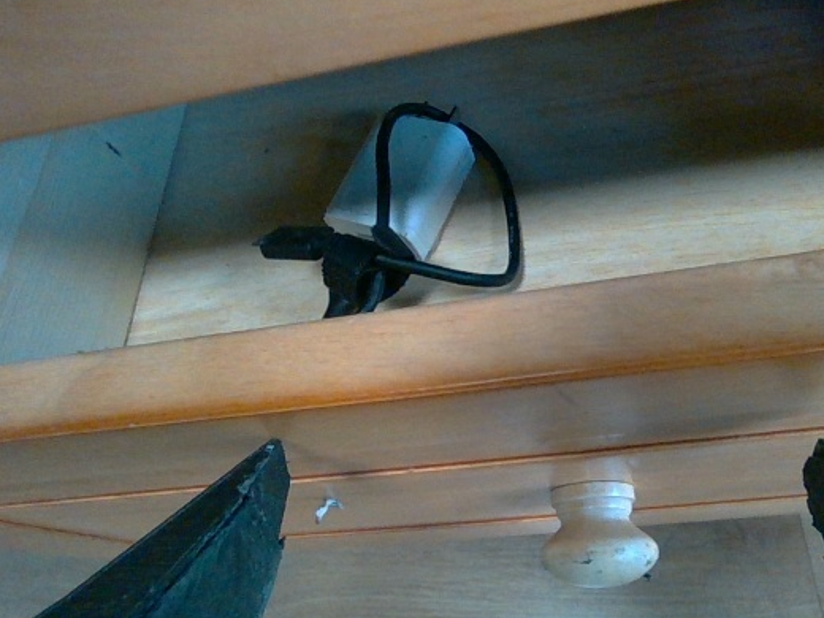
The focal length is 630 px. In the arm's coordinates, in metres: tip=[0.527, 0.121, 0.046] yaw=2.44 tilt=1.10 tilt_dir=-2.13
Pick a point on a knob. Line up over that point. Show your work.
Knob: at (598, 533)
Spot straight below the gripper: (533, 454)
Error right in the picture ≈ 0.006 m
Error up in the picture ≈ -0.005 m
Picture right, in the arm's axes = (cos(yaw), sin(yaw)) = (cos(2.44), sin(2.44)) = (-0.764, 0.645)
Picture up, in the arm's axes = (-sin(yaw), cos(yaw)) = (-0.645, -0.764)
Move = error right × picture right + error up × picture up = 0.006 × (-0.764, 0.645) + (-0.005) × (-0.645, -0.764) = (-0.001, 0.008) m
New position = tip + move = (0.527, 0.121) + (-0.001, 0.008) = (0.526, 0.129) m
Length of the move = √((-0.001)² + 0.008²) = 0.008 m
Lined up before the move (within 0.02 m)? 0.008 < 0.02, so yes
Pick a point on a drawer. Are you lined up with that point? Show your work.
Drawer: at (450, 352)
Spot straight below the gripper: (533, 454)
Error right in the picture ≈ -0.007 m
Error up in the picture ≈ 0.007 m
Picture right, in the arm's axes = (cos(yaw), sin(yaw)) = (cos(2.44), sin(2.44)) = (-0.764, 0.645)
Picture up, in the arm's axes = (-sin(yaw), cos(yaw)) = (-0.645, -0.764)
Move = error right × picture right + error up × picture up = -0.007 × (-0.764, 0.645) + 0.007 × (-0.645, -0.764) = (0.001, -0.010) m
New position = tip + move = (0.527, 0.121) + (0.001, -0.010) = (0.528, 0.111) m
Length of the move = √(0.001² + (-0.010)²) = 0.010 m
Lined up (within 0.02 m)? 0.010 < 0.02, so yes
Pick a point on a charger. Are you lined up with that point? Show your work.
Charger: at (401, 195)
Spot straight below the gripper: (533, 454)
Error right in the picture ≈ -0.051 m
Error up in the picture ≈ 0.110 m
Picture right, in the arm's axes = (cos(yaw), sin(yaw)) = (cos(2.44), sin(2.44)) = (-0.764, 0.645)
Picture up, in the arm's axes = (-sin(yaw), cos(yaw)) = (-0.645, -0.764)
Move = error right × picture right + error up × picture up = -0.051 × (-0.764, 0.645) + 0.110 × (-0.645, -0.764) = (-0.032, -0.117) m
New position = tip + move = (0.527, 0.121) + (-0.032, -0.117) = (0.495, 0.004) m
Length of the move = √((-0.032)² + (-0.117)²) = 0.121 m
Lined up (within 0.02 m)? 0.121 ≥ 0.02, so no
